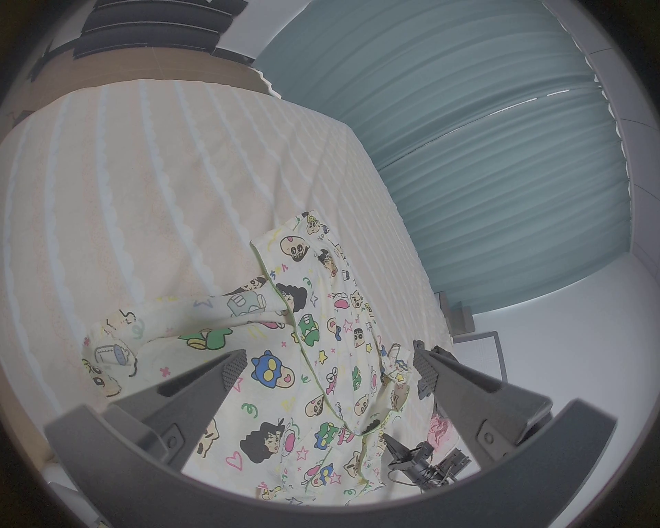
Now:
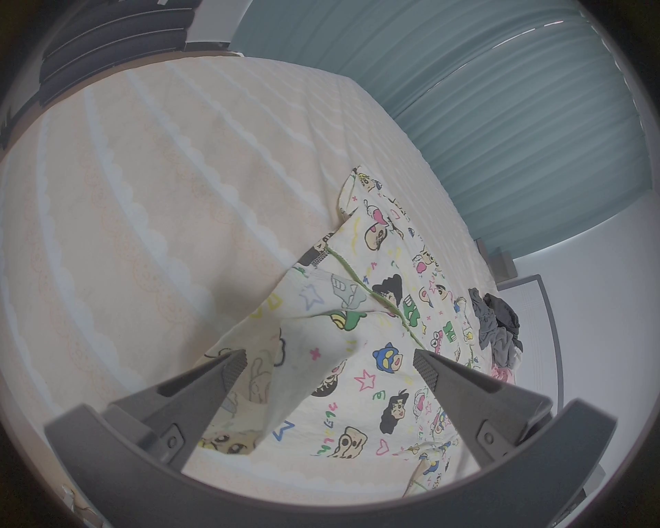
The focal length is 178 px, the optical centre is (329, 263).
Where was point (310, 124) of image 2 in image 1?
[280, 175]
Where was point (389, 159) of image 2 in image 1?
[353, 212]
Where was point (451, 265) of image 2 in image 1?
[395, 316]
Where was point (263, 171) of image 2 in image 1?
[219, 217]
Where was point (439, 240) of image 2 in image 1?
[386, 292]
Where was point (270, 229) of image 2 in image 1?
[210, 268]
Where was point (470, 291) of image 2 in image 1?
[415, 343]
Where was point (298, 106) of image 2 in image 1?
[276, 154]
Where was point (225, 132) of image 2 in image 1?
[199, 175]
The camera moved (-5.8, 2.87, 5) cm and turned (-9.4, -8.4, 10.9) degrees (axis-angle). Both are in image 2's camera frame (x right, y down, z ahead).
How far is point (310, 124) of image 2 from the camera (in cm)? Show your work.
Same point in image 1: (280, 175)
Lens distortion: too large to triangulate
Depth ≈ 26.1 cm
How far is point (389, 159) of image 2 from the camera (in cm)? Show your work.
Same point in image 1: (353, 212)
Lens distortion: too large to triangulate
Depth ≈ 44.6 cm
